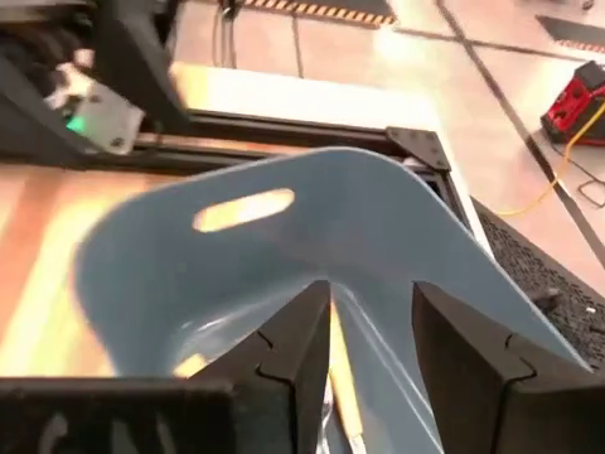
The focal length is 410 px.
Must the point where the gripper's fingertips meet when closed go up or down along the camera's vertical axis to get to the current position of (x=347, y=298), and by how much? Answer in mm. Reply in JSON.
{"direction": "down", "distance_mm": 37}

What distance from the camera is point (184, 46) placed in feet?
6.08

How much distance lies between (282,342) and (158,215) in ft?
0.50

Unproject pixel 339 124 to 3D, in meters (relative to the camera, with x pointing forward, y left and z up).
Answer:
(0.425, -0.040, 0.107)

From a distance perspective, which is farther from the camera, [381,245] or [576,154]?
[576,154]

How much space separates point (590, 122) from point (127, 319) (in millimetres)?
2189

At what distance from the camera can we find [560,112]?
1.92 metres

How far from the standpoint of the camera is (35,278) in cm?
29.0

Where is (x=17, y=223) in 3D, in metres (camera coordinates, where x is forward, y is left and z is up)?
(0.314, 0.210, 0.002)

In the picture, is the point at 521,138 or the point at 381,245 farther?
the point at 521,138

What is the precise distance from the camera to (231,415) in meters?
0.04

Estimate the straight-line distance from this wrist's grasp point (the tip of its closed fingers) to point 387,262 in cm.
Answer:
18.3

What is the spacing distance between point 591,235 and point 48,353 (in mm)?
1908

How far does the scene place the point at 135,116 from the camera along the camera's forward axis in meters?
0.37

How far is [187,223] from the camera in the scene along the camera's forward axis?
0.22 meters

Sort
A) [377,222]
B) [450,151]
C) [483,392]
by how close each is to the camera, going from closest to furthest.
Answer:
[483,392] < [377,222] < [450,151]

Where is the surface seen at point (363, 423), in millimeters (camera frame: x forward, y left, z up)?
(258, -40, -126)

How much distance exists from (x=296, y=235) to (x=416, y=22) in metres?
2.76

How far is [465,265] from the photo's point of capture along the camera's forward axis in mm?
230

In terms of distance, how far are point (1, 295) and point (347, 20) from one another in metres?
2.55

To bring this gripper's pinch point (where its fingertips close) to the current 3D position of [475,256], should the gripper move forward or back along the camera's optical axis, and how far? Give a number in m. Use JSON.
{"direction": "forward", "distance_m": 0.115}

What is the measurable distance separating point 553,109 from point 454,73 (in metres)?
0.57

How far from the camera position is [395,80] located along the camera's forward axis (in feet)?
6.89

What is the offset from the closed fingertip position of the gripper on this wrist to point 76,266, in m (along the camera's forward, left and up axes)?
(0.062, 0.109, 0.003)

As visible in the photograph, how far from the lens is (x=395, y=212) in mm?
270

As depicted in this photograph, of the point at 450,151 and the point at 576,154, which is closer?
the point at 450,151

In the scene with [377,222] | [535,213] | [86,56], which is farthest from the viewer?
[535,213]
